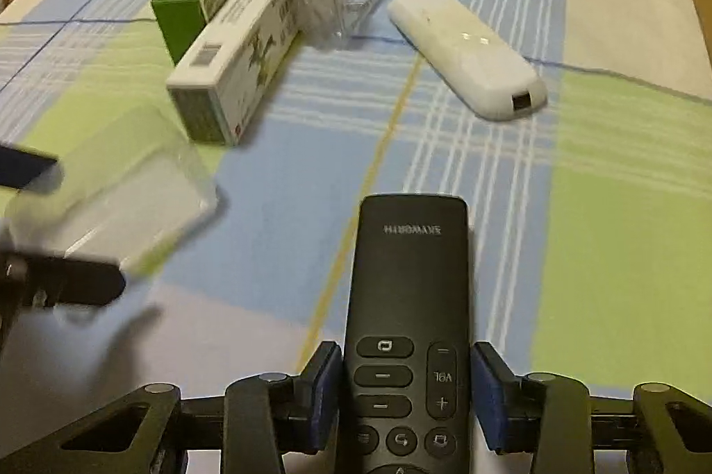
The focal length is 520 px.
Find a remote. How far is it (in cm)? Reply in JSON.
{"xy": [406, 400], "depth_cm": 13.2}
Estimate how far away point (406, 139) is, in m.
0.231
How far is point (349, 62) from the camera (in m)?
0.265
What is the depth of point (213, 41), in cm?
21.9
